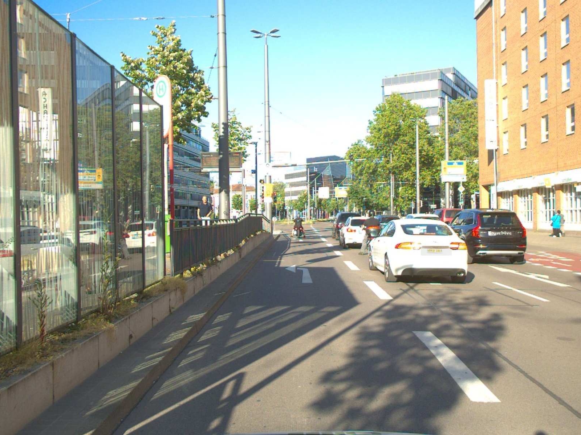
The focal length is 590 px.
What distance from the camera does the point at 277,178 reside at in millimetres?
43693

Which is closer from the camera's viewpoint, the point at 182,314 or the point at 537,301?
the point at 182,314

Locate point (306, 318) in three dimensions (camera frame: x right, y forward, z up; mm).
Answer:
(248, 8889, -1467)

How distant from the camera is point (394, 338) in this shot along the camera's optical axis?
24.2 feet

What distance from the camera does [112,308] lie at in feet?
20.4

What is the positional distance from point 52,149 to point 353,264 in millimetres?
14108

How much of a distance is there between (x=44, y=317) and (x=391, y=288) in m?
9.03

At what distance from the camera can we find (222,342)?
23.3ft

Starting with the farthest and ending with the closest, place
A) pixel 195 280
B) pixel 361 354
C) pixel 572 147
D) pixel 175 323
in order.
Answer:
1. pixel 572 147
2. pixel 195 280
3. pixel 175 323
4. pixel 361 354

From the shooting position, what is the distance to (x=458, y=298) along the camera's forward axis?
11078 millimetres

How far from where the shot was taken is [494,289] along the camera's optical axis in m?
12.6

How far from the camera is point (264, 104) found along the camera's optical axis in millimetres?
43315

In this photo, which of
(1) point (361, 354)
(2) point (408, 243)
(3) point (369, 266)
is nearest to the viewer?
(1) point (361, 354)

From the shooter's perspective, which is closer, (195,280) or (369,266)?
(195,280)

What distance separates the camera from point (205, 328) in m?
7.93

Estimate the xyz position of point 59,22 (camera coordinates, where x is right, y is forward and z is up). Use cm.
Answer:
(-206, 525, 165)

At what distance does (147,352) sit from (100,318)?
0.58 metres

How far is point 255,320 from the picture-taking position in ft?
28.2

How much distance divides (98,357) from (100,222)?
5.69 feet

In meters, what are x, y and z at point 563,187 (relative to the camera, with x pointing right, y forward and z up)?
(18.12, 38.50, 1.87)

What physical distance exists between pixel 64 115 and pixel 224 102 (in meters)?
13.3

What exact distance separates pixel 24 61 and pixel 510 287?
11106 mm

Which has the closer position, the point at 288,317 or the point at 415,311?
the point at 288,317
